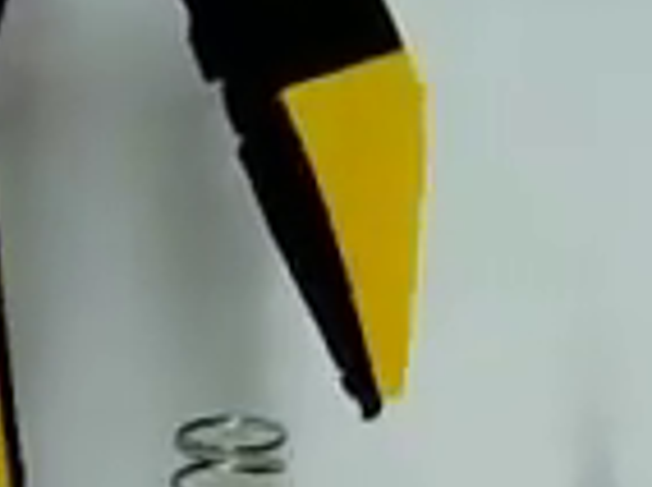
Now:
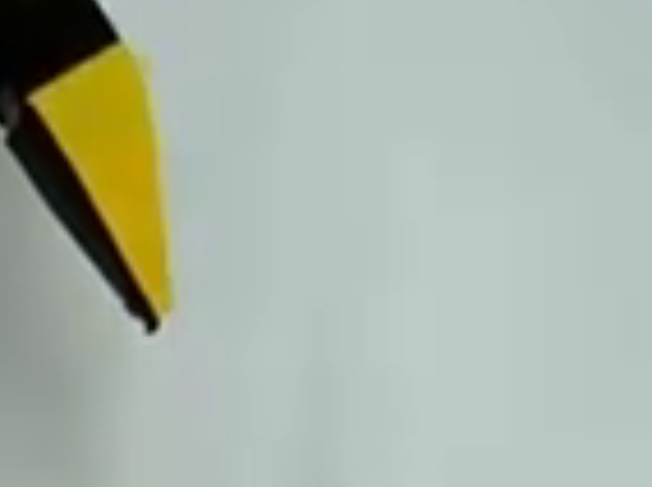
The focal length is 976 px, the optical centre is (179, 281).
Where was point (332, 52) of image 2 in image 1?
[545, 21]
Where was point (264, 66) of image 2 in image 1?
[483, 36]
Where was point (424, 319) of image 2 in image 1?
out of view
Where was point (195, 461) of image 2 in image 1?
[478, 418]
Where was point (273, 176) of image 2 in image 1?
[511, 138]
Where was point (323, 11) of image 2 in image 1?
out of view
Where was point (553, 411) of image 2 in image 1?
out of view
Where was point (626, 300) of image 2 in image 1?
out of view
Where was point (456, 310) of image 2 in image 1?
out of view
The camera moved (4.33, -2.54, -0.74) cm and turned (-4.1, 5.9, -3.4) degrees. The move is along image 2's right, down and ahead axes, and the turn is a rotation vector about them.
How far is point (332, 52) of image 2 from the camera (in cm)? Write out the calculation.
Same point in image 1: (545, 21)
Lens distortion: too large to triangulate
Estimated depth ~ 30.1 cm
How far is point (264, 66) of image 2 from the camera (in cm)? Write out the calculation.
Same point in image 1: (483, 36)
Lens distortion: too large to triangulate
Estimated depth ~ 29.6 cm
